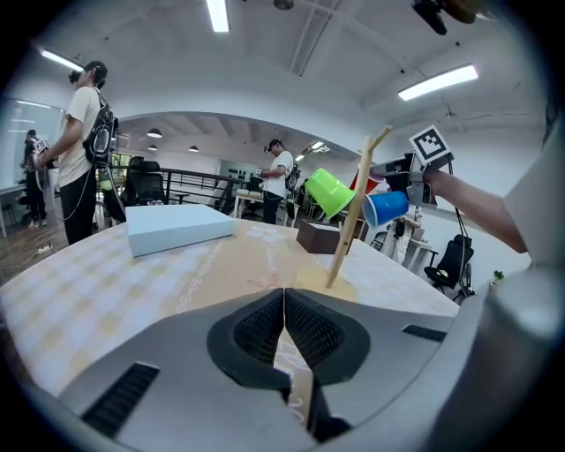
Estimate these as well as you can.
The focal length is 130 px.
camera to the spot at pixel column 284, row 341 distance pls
15.8cm
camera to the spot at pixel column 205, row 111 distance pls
192.2cm
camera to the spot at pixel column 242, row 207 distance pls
329.0cm
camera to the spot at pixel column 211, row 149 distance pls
387.5cm
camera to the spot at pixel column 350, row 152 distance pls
268.5cm
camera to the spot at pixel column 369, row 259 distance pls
53.8cm
